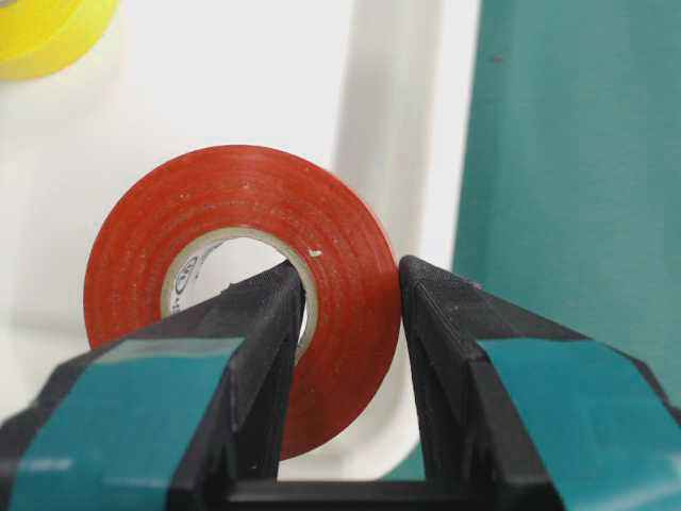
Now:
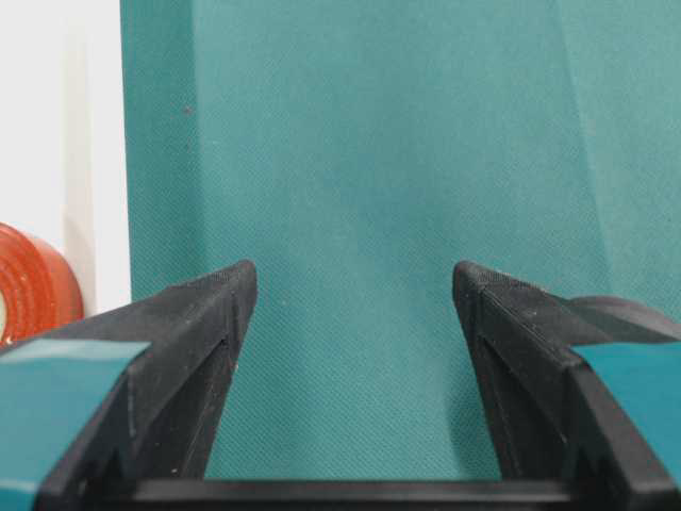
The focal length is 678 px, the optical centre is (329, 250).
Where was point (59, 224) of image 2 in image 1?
[330, 156]
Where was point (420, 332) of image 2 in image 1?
out of view
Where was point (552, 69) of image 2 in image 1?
out of view
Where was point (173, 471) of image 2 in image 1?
on the gripper
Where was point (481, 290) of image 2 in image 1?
on the gripper
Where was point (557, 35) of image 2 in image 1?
out of view
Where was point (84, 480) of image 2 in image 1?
on the gripper
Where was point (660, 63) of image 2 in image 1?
out of view
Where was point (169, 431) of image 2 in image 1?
on the gripper
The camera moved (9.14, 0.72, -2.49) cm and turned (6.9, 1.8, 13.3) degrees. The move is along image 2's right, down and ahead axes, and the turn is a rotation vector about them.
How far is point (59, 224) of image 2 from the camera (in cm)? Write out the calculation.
In image 1: (330, 156)
Lens distortion: small
With the camera's turn undone = (330, 156) rotated by (-6.9, -1.8, -13.3) degrees = (297, 242)
Parallax in x = 297 - 59 = 238 px
Pixels from centre = 297 - 329 = -32 px
Depth = (focal length * move right - pixels from centre * move ahead) / parallax = (678 * 9.14 - (-32) * (-2.49)) / 238 = (6196.92 - 79.68) / 238 = 6117.24 / 238 = 25.7 cm
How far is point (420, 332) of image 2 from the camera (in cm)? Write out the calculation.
In image 1: out of view, so can't triangulate
Estimated depth: about 23.5 cm
